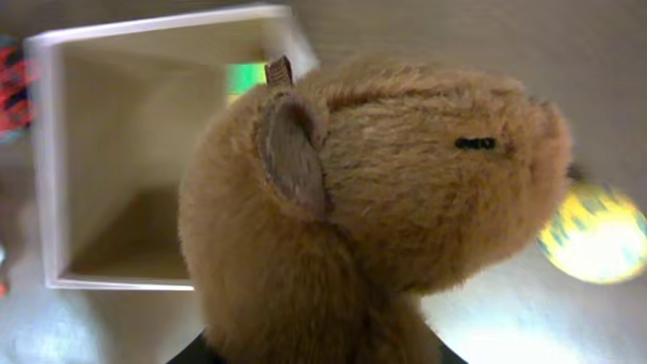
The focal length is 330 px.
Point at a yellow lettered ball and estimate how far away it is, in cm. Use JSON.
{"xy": [591, 239], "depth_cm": 21.8}
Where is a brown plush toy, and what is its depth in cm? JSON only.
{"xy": [376, 178], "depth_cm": 6.4}
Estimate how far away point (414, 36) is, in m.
0.293
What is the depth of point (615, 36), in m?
0.267
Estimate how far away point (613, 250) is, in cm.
21.5
